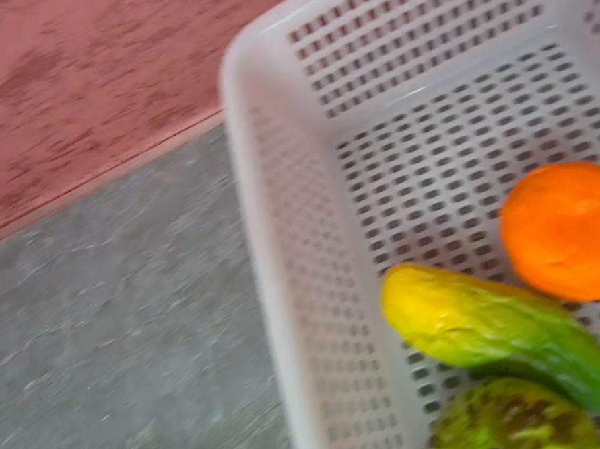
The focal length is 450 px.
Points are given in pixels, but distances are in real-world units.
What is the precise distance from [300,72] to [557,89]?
17.8cm

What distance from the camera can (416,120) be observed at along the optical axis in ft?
1.15

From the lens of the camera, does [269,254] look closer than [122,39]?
Yes

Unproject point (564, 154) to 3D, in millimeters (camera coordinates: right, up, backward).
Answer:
(172, 43, -305)

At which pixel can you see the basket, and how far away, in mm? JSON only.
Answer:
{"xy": [410, 5], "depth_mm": 307}

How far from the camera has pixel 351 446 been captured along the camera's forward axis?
0.22 m

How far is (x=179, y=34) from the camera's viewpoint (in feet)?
1.21

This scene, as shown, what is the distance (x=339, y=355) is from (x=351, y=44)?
200 mm

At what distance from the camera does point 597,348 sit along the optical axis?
23.3cm

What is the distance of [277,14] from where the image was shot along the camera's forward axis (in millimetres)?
300

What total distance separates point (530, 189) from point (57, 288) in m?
0.42

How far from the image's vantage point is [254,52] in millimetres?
304

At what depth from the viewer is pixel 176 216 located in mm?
415

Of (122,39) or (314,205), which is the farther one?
(122,39)

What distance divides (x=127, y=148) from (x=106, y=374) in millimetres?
210

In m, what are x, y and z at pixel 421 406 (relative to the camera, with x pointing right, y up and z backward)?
(0.075, -0.106, -0.286)

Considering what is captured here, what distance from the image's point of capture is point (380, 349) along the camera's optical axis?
0.30 m

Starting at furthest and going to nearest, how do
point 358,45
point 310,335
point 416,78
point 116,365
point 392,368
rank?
point 116,365 > point 416,78 > point 358,45 > point 392,368 > point 310,335
